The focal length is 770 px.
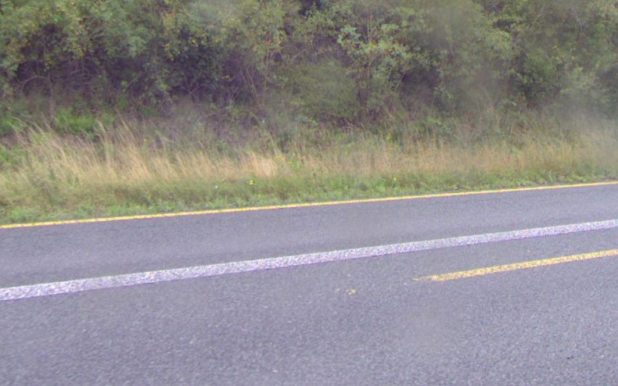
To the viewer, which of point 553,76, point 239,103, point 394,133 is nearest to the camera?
point 239,103

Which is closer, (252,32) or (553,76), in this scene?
(252,32)

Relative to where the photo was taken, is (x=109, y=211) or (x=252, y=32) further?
(x=252, y=32)

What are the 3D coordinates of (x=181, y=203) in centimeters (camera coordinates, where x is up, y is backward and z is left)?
(-12, -964, 160)

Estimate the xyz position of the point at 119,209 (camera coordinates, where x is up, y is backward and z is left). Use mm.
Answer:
(-190, -9127, 2266)

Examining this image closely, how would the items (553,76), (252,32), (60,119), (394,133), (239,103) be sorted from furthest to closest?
(553,76) → (394,133) → (239,103) → (252,32) → (60,119)

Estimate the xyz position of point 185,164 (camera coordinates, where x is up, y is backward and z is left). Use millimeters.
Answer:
(394, -11122, 1814)

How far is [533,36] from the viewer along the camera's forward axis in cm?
1958

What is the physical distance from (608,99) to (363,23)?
325 inches

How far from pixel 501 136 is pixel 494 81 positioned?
135 inches

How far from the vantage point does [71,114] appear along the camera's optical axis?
12.3m

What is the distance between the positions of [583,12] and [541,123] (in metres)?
3.18

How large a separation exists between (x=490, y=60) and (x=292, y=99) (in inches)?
276

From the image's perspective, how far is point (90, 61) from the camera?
13.6 metres

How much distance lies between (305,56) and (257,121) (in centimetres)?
279

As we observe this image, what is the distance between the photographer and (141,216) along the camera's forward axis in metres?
8.37

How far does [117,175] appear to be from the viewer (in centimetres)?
1072

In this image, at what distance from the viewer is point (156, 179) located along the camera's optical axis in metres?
10.2

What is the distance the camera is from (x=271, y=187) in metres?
10.8

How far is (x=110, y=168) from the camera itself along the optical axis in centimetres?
1113

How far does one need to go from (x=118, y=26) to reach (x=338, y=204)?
16.3ft

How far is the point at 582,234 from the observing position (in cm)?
846

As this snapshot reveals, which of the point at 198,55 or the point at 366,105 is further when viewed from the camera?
the point at 366,105
